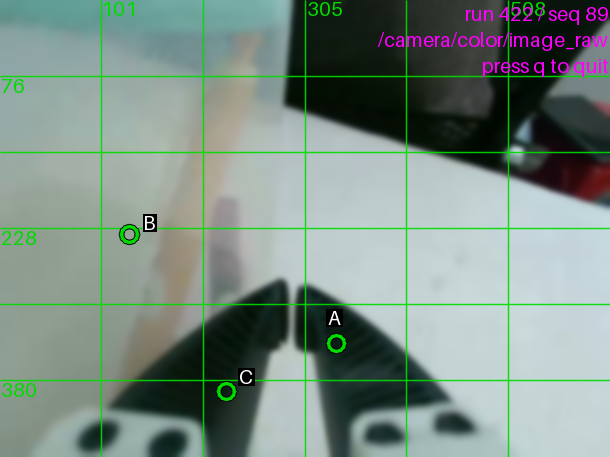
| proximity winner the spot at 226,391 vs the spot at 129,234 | The spot at 226,391 |
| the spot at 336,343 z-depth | 107 mm |
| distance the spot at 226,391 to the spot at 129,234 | 218 mm |
